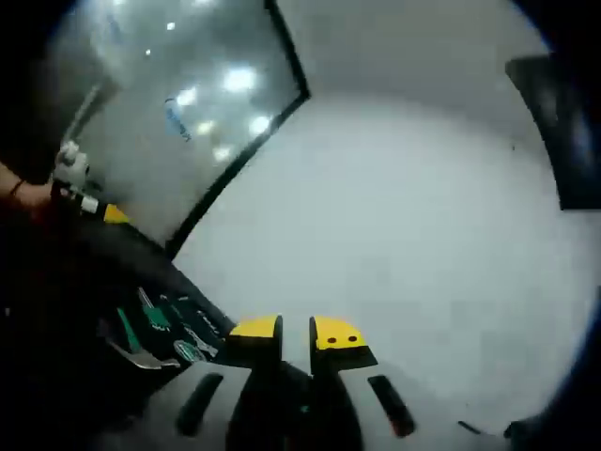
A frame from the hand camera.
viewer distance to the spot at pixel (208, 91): 769mm.
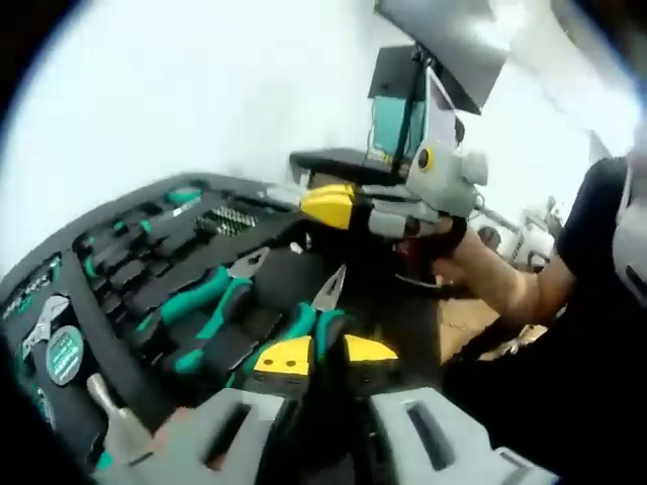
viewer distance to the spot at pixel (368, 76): 1712mm.
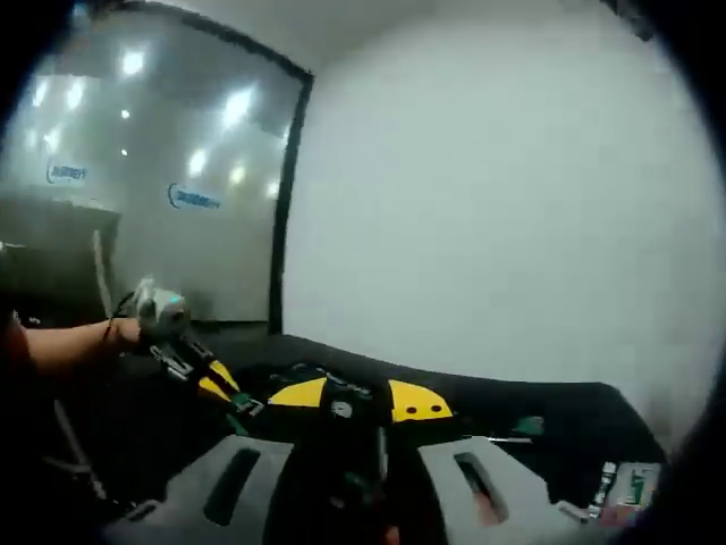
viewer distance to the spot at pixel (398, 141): 758mm.
